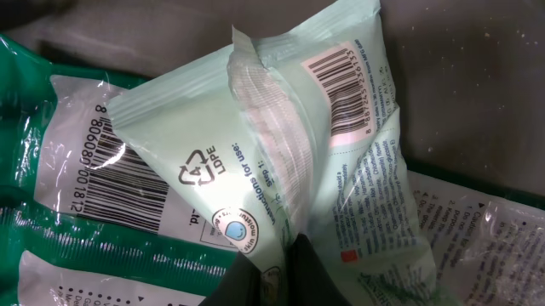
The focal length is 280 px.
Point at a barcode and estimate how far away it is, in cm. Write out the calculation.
Location: (334, 68)
Edge pixels: (327, 51), (362, 138)
Apparent size = √((362 − 327)² + (138 − 51)²) = 94 px
Actual size ≈ 3.0 cm
Distance from the camera = focal length × actual size / apparent size = 280 × 3.0 / 94 = 8.9 cm
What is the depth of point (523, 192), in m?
0.109
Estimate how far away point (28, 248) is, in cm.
10.1
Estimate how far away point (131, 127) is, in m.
0.084
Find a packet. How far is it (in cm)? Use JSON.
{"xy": [78, 260], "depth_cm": 10.0}
